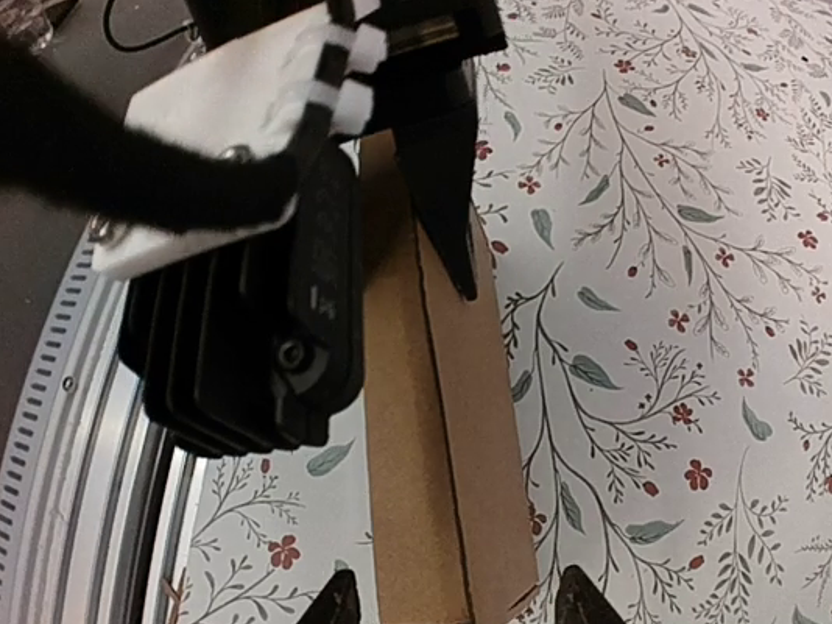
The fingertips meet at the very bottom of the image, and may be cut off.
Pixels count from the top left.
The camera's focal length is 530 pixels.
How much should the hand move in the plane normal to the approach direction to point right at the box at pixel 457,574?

Right 0.001 metres, down 0.028 metres.

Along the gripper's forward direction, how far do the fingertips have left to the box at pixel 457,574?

0.026 metres.

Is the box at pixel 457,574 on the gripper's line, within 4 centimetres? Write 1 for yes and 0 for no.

1

